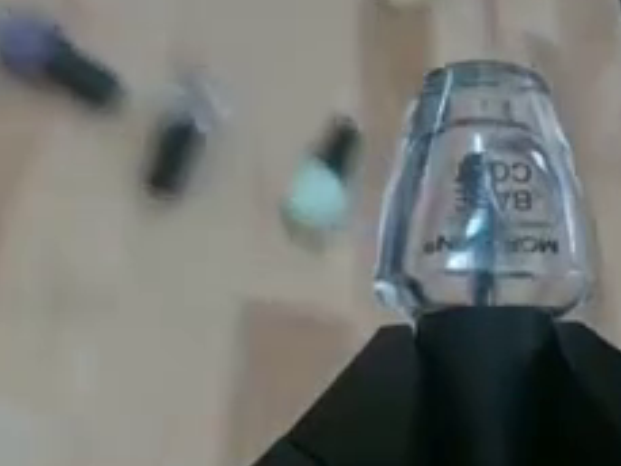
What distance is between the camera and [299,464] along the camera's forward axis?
71mm

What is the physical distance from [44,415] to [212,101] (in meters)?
0.16

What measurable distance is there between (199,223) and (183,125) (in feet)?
0.14

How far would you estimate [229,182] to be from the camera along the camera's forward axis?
0.38 m

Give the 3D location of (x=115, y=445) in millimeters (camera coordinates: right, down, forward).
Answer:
(-65, 72, 309)

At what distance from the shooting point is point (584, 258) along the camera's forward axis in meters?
0.11

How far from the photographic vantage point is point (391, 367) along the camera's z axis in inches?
3.60

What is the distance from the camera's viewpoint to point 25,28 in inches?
14.83

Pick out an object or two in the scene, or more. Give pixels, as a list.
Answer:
- clear nail polish bottle (481,201)

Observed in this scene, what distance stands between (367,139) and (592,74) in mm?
173

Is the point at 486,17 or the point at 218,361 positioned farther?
the point at 486,17

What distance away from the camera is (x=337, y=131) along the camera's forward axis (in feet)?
1.32

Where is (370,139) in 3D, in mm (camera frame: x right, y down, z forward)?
(30, -45, 423)

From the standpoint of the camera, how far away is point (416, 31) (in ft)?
1.57

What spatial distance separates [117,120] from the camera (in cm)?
38.3

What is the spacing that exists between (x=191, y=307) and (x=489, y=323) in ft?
0.83

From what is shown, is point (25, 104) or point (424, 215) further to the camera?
point (25, 104)

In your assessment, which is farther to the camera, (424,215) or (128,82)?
(128,82)
